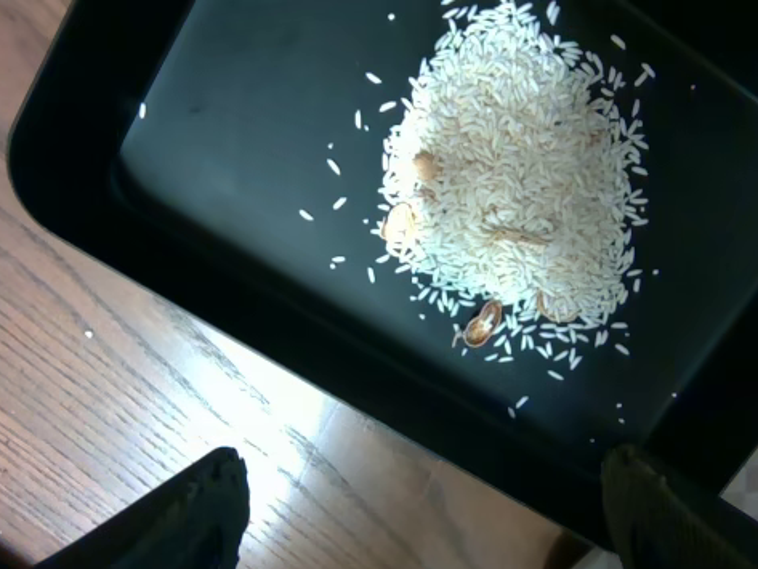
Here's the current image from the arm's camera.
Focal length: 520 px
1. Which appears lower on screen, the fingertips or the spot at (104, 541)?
In the photo, the spot at (104, 541) appears lower than the fingertips.
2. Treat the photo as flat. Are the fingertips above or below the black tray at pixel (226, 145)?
In the photo, the fingertips are below the black tray at pixel (226, 145).
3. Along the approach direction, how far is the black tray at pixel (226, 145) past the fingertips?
134 mm forward.
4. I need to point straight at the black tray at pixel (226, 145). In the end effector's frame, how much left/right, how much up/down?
Move 75 mm left and 34 mm up.
